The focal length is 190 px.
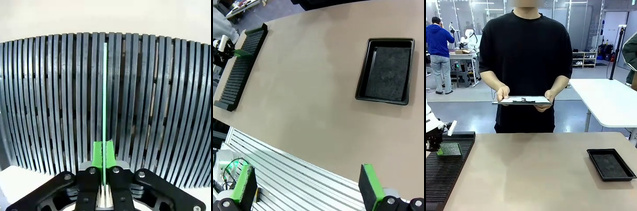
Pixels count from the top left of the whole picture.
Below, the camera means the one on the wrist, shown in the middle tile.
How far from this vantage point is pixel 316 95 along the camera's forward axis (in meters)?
0.590

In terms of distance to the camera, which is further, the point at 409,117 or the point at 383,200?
the point at 409,117

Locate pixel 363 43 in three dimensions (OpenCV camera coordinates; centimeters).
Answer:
(14.3, -19.4, 55.4)

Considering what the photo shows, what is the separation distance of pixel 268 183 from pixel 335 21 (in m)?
0.738

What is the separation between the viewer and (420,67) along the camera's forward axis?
1.418ft

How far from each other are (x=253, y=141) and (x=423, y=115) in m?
0.797

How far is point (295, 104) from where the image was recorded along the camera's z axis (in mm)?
628

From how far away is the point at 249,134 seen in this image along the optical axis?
71.3 cm

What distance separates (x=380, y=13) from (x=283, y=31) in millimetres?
456

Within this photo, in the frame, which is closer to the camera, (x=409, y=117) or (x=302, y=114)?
(x=409, y=117)

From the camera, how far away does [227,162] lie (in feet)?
2.960

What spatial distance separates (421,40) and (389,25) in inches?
4.56

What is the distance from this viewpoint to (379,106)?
1.524ft

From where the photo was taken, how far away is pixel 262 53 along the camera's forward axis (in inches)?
33.77

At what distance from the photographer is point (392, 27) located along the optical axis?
0.513 m

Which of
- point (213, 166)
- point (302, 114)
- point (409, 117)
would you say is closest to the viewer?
point (409, 117)

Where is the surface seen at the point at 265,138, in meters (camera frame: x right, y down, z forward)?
(-0.191, 0.122, 0.654)

